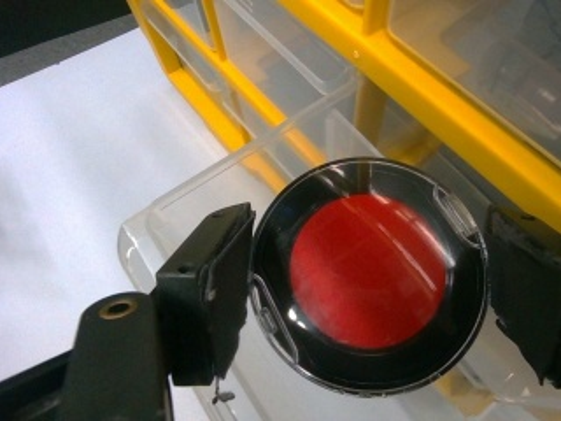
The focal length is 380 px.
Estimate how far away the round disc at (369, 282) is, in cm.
8.2
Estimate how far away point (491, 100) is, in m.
0.10
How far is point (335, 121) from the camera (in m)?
0.13
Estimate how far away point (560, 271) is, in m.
0.07
